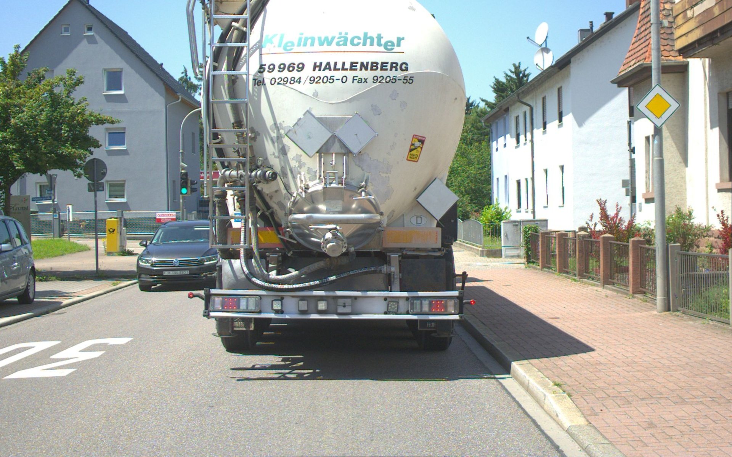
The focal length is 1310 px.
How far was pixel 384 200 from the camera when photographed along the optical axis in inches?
452

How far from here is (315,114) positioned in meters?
11.5

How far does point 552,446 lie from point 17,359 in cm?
765

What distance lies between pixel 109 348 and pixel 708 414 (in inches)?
316

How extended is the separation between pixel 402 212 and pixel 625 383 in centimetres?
261

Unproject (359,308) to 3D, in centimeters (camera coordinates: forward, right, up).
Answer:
(1159, -3, -75)

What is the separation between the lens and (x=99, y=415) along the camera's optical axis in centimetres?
992

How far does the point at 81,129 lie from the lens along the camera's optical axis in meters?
32.1

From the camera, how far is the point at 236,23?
1172 centimetres

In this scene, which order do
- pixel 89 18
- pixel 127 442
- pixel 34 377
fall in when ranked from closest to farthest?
pixel 127 442, pixel 34 377, pixel 89 18

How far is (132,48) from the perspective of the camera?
67.6 metres

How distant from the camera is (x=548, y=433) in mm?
9096

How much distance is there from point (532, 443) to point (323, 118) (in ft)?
13.0

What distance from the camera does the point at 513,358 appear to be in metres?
12.8

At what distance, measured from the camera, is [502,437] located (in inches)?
355

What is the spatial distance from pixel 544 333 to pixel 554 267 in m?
13.4

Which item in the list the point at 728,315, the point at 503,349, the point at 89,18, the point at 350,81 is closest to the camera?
the point at 350,81

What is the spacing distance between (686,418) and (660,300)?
9.44 m

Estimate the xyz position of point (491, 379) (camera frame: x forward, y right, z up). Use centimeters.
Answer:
(1201, 118, -143)

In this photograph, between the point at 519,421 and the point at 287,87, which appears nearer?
the point at 519,421

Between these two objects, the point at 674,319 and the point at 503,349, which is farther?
the point at 674,319

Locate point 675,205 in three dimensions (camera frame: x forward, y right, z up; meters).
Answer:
(27.52, 6.57, 0.39)

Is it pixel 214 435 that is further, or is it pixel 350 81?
pixel 350 81
